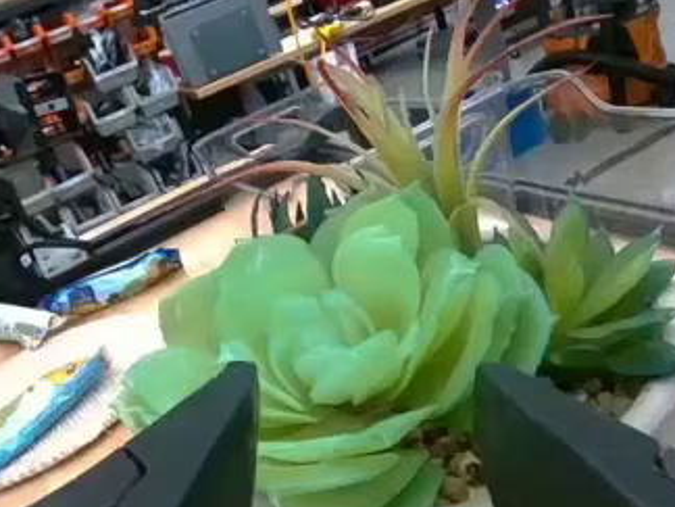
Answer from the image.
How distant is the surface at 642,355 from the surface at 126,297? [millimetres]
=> 516
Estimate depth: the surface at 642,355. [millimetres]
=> 184
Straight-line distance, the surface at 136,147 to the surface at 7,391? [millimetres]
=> 1898
